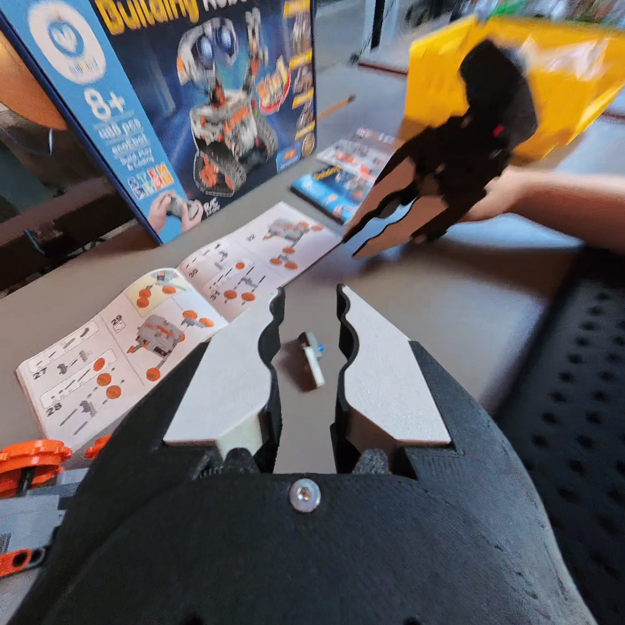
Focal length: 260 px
Which is at less depth: the spot at <245, 421> or the spot at <588, 399>? spot at <245, 421>
how far is the spot at <382, 430> from the spot at <27, 141> in real life
[centimetres] Just the number. 352.7
Which is nearest the camera out of the spot at <27, 141> and the spot at <382, 430>? spot at <382, 430>
Could you estimate how far the spot at <54, 222> is from the camera? [centimetres] Just the number. 38.9
What's the camera's distance to the spot at <21, 88>? [centimetres] Just the number. 26.4
